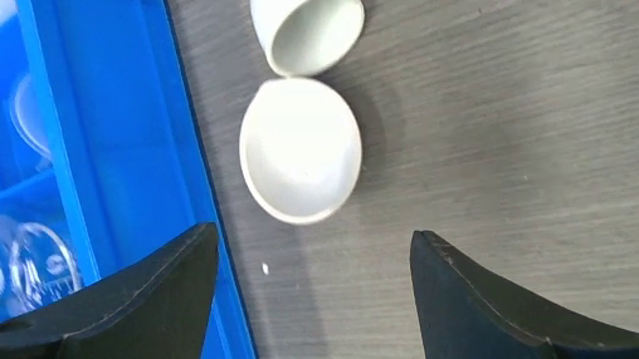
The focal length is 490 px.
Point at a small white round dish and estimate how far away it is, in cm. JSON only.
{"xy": [301, 138], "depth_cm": 23.1}
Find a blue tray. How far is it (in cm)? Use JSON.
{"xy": [125, 186], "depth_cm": 22.8}
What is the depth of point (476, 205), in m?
0.205
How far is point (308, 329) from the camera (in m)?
0.256
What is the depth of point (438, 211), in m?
0.214
